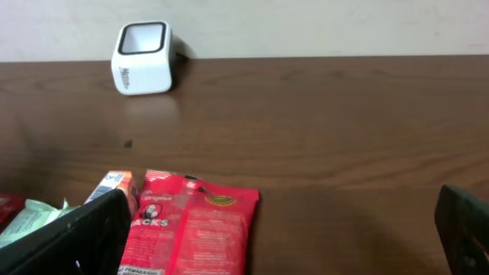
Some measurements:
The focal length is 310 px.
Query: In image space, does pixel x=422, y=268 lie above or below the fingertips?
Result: Pixel x=422, y=268 appears below the fingertips in the photo.
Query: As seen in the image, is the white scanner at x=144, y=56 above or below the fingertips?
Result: The white scanner at x=144, y=56 appears above the fingertips in the image.
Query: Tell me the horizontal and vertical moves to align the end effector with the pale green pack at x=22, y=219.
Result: That's 0.221 m left and 0.128 m down.
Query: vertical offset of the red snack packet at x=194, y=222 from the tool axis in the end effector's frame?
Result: 0.115 m down in the wrist view.
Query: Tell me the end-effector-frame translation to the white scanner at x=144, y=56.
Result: You'd move 0.211 m left, 0.059 m down and 0.390 m forward.
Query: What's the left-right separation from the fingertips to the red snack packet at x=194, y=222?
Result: I'd say 0.067 m left.
